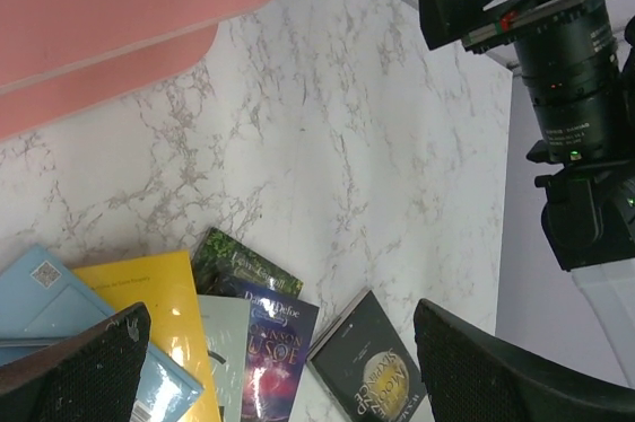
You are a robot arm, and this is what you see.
Turn the picture a full 360 degrees. Is the purple book at pixel x=281, y=324 now to the left or right of the yellow book at pixel x=158, y=280?
right
If the right half of the photo were blacked out, could you still see the yellow book at pixel x=158, y=280?
yes
